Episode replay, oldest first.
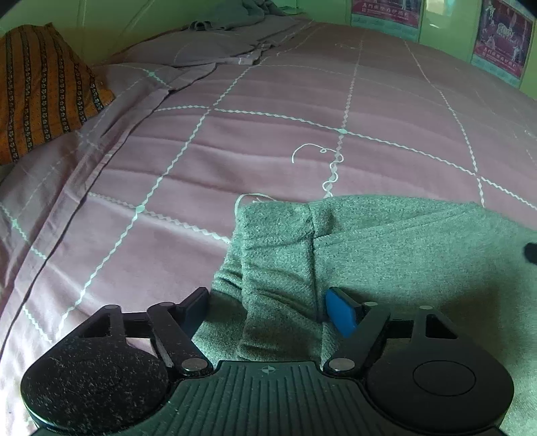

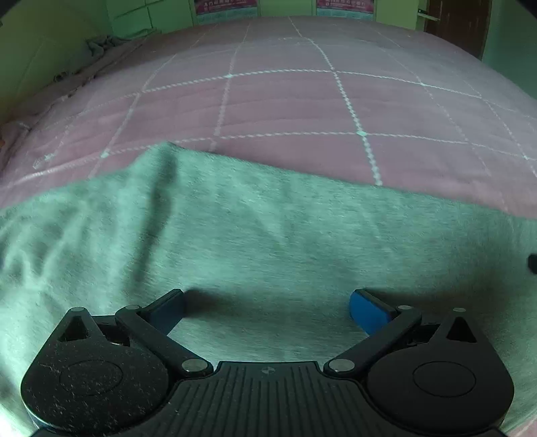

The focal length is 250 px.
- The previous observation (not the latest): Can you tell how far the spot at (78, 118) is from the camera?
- 26.5 cm
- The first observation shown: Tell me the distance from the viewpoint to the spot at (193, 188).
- 21.7 cm
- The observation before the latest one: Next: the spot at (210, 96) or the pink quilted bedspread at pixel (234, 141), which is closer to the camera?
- the pink quilted bedspread at pixel (234, 141)
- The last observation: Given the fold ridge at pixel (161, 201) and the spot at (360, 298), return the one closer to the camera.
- the spot at (360, 298)
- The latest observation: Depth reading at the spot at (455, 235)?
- 15.7 cm
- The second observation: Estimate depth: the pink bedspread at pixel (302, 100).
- 28.0 cm
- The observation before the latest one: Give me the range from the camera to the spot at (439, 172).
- 19.8 cm
